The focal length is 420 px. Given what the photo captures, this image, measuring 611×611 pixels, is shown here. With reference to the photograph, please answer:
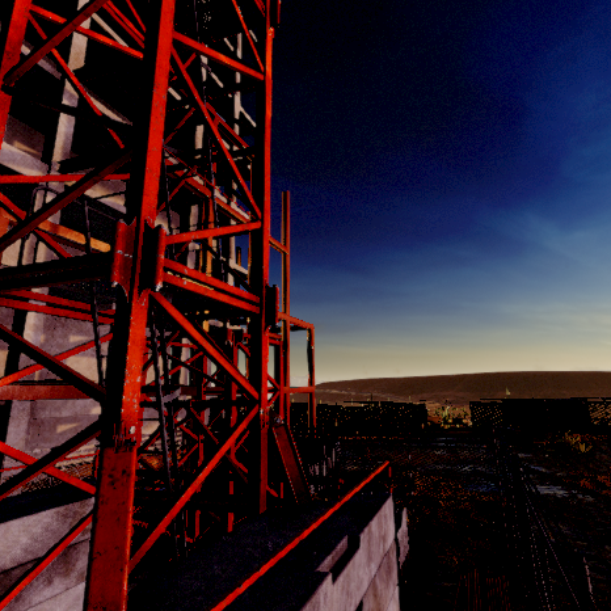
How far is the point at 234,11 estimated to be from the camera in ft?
19.0

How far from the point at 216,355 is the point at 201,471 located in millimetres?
1150

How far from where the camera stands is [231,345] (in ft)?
29.3

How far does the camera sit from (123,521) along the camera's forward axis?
292 centimetres

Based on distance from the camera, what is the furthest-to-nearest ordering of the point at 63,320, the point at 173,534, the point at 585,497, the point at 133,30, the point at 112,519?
the point at 63,320, the point at 585,497, the point at 133,30, the point at 173,534, the point at 112,519

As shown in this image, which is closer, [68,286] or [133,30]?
[68,286]

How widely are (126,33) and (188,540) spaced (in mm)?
11077

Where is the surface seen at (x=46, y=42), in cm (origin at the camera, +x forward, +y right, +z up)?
(481, -302, 308)

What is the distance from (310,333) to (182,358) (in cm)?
917

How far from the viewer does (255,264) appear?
19.4ft

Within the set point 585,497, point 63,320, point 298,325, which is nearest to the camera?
point 585,497

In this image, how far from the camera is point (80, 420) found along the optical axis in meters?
20.7

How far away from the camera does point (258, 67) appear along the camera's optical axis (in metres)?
6.40

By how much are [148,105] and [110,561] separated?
3679 millimetres

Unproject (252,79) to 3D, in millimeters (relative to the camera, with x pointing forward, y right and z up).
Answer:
(6600, -861, 3694)

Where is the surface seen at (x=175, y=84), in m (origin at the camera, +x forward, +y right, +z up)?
(5.65, -1.80, 3.06)

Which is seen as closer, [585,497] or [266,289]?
[266,289]

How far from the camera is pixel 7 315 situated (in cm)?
1777

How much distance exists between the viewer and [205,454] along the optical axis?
12.7 m

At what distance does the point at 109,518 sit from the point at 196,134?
79.6 ft

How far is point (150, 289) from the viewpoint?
150 inches

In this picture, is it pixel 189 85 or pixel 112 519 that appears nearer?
pixel 112 519

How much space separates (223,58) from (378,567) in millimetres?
6351
